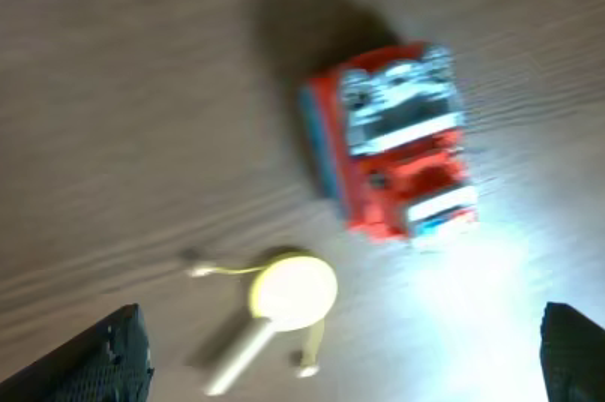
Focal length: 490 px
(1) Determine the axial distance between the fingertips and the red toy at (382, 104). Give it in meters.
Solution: Roughly 0.142 meters.
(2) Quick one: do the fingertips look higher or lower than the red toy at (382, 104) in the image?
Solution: In the image, the fingertips appear lower than the red toy at (382, 104).
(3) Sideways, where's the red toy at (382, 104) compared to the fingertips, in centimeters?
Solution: Best guess: 2.2 centimeters right.
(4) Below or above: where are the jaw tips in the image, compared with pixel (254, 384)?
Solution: In the image, the jaw tips are above pixel (254, 384).
